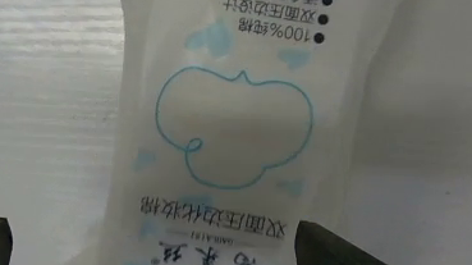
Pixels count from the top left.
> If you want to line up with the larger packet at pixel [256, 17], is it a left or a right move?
right
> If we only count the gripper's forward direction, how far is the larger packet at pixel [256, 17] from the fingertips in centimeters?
4.4 centimeters
